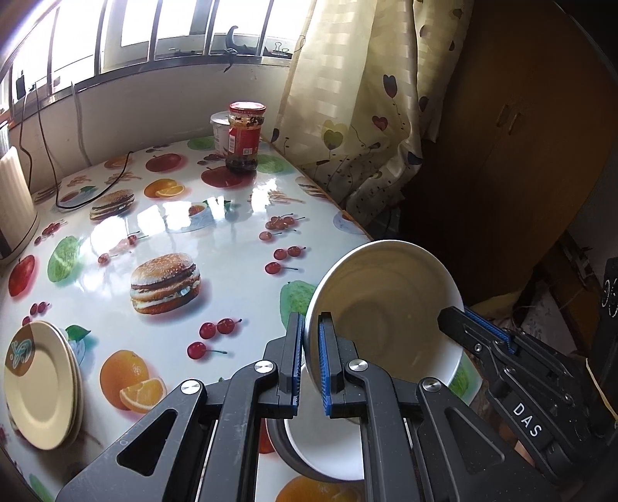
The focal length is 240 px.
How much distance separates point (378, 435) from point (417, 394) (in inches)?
0.97

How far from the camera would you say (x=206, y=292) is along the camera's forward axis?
25.7 cm

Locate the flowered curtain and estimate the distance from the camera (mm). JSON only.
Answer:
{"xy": [366, 115], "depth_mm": 557}

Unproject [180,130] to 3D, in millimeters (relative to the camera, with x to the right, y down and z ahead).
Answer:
(-328, -332, 482)

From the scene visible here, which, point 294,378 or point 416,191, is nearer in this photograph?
point 294,378

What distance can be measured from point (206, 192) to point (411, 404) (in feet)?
1.339

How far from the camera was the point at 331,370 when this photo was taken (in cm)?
7.5

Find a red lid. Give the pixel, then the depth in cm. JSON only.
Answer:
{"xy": [248, 107], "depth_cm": 33.6}

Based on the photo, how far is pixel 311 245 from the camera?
34.3 centimetres

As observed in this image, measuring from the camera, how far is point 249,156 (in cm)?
40.6

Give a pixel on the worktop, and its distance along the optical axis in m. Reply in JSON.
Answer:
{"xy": [162, 232], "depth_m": 0.297}

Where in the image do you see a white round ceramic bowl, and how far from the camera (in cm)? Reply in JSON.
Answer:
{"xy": [386, 309], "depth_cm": 16.3}

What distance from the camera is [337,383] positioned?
0.236 feet

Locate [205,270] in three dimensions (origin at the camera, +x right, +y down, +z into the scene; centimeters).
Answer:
(-12.7, 1.4, 27.6)

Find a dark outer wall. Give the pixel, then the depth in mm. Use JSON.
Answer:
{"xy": [281, 444], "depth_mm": 147}

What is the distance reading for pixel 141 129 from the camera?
411mm

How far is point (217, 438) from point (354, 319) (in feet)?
0.415

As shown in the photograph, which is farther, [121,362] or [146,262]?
[146,262]

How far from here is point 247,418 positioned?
53 mm

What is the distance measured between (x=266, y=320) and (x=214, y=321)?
0.192 ft

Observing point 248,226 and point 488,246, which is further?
point 488,246

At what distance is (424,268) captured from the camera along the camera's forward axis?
0.149 m
